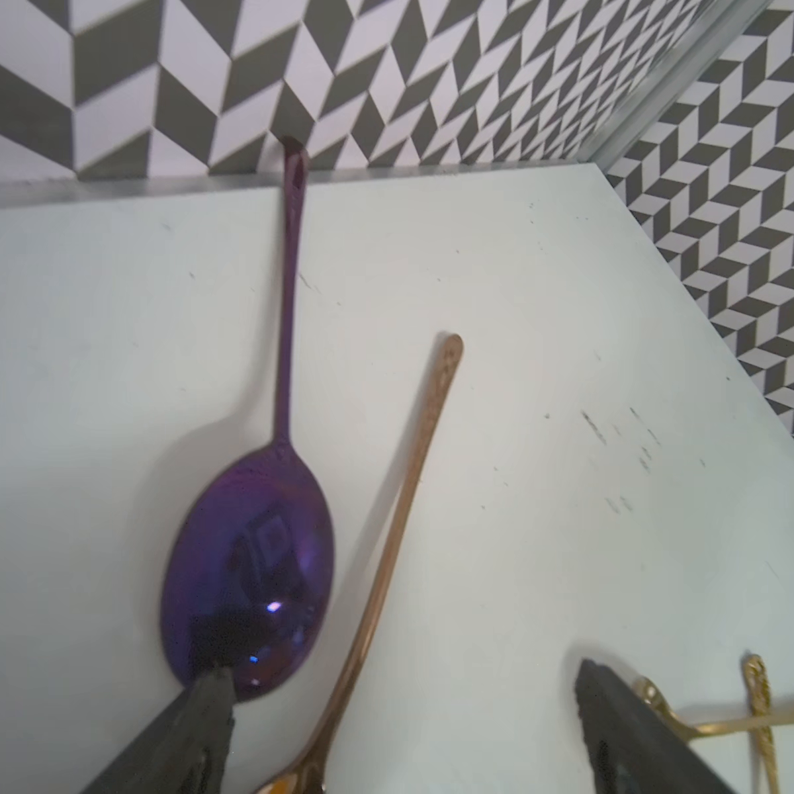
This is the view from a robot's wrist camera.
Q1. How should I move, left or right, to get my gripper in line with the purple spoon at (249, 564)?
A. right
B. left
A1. B. left

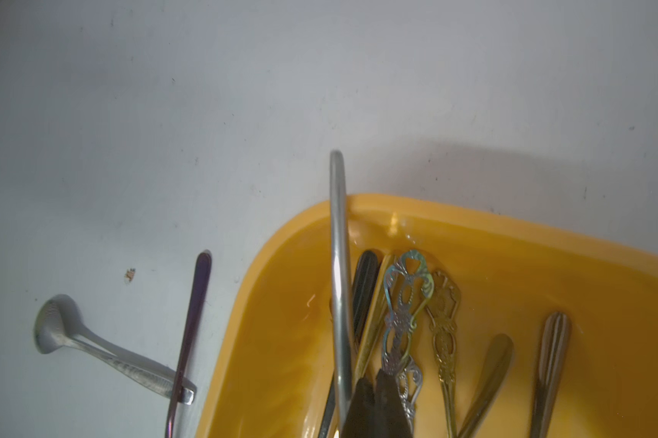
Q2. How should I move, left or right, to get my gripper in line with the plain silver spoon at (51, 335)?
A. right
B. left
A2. B. left

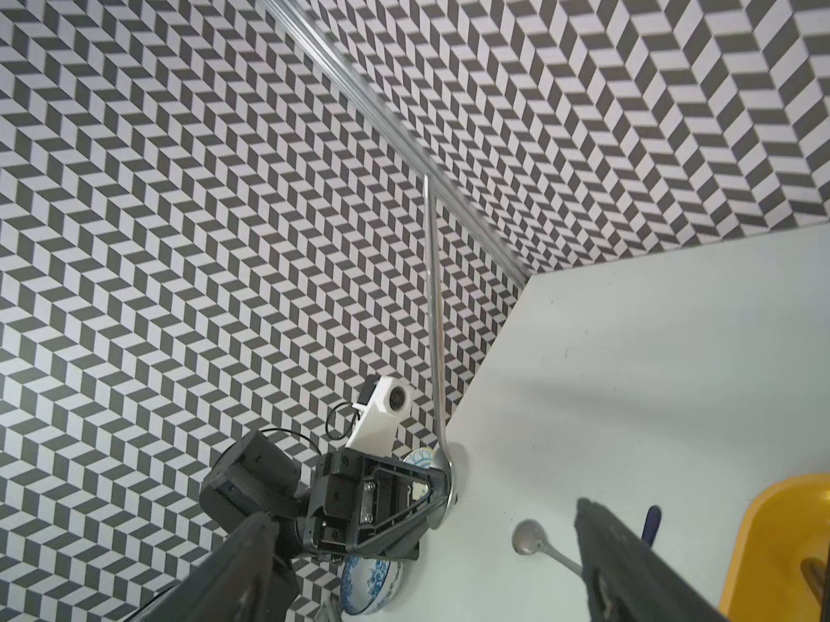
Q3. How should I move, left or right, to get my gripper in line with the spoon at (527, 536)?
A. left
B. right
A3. B. right

